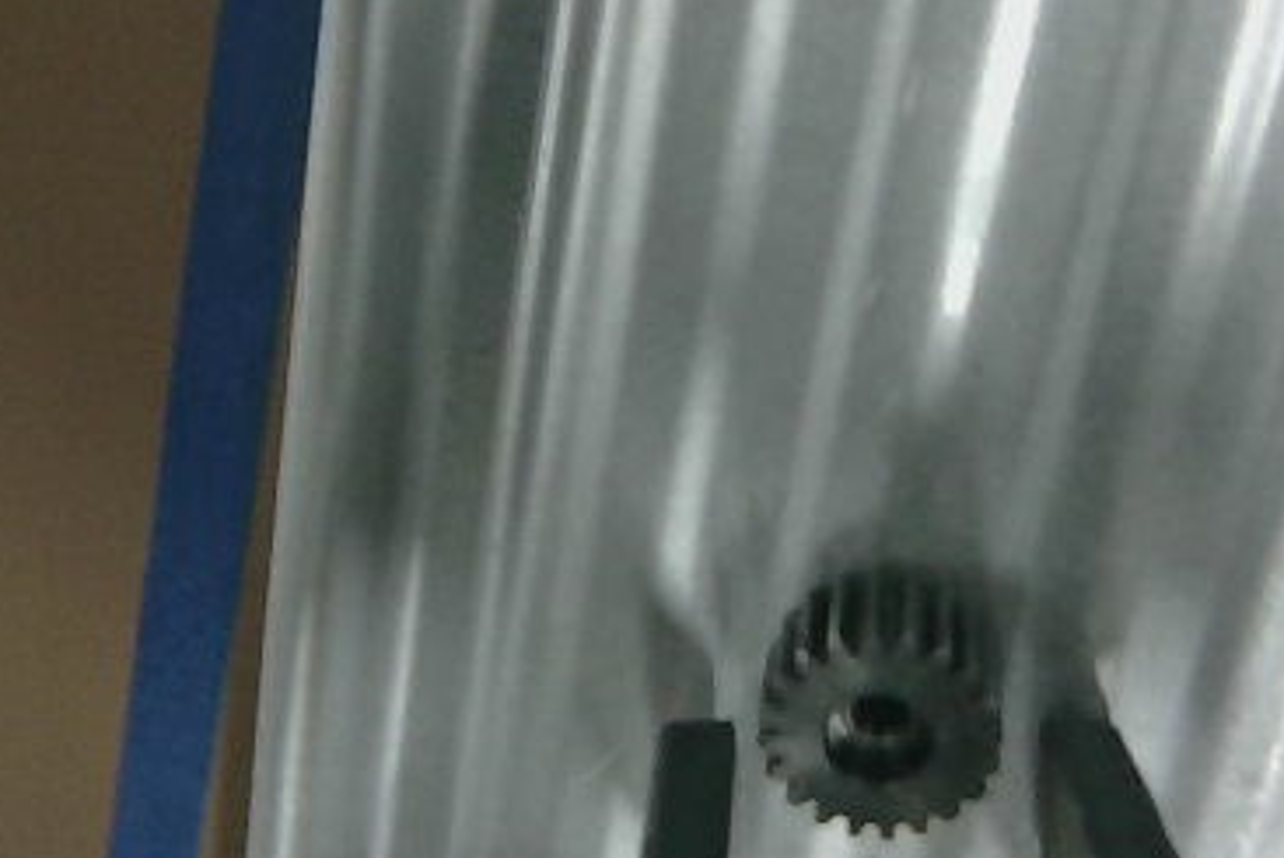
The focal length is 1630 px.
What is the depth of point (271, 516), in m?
0.164
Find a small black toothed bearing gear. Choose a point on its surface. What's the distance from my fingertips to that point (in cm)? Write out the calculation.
Where the fingertips would meet: pixel (885, 824), depth ~ 16.0 cm
Small black toothed bearing gear: pixel (879, 702), depth ~ 15.0 cm
Forward = object depth - fingertip depth = 15.0 - 16.0 = -1.0 cm
Right of the fingertips ~ -0.1 cm
Down from the fingertips ~ -1.5 cm
Distance = sqrt(forward**2 + right**2 + down**2) = sqrt((-1.0)**2 + (-0.1)**2 + (-1.5)**2) = 1.8 cm
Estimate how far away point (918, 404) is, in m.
0.148
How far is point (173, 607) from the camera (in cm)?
17.0
